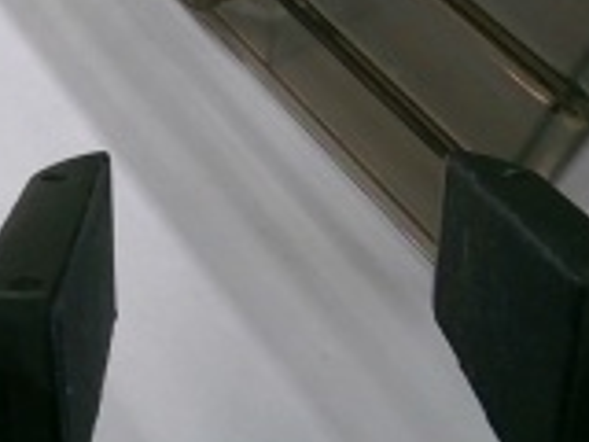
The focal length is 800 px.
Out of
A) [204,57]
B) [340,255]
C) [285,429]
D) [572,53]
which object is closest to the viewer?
[572,53]

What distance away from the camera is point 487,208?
9.1cm

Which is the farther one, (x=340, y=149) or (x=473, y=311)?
(x=340, y=149)

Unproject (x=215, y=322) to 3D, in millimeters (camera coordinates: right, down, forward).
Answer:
(-19, 24, 188)

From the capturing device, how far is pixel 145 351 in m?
0.183

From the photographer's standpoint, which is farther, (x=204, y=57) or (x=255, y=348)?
(x=204, y=57)

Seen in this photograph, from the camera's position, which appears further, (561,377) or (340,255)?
(340,255)

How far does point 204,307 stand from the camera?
0.190 meters

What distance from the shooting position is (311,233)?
202 mm

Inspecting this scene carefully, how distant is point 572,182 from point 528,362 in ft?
0.294

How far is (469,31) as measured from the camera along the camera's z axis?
5.99 inches

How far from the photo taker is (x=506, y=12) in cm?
14.4

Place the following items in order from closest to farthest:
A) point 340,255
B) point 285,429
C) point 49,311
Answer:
point 49,311 < point 285,429 < point 340,255

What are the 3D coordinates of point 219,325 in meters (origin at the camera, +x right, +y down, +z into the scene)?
(-0.018, 0.024, 0.188)

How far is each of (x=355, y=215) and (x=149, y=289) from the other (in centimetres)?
5.5

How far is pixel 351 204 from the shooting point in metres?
0.208

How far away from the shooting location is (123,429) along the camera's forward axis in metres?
0.174

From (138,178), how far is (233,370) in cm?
5.6

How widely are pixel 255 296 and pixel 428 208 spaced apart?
0.150ft

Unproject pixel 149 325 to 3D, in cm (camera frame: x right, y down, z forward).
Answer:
(-3.4, 2.4, 18.6)

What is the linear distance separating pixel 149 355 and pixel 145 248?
27mm

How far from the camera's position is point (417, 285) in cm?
20.0
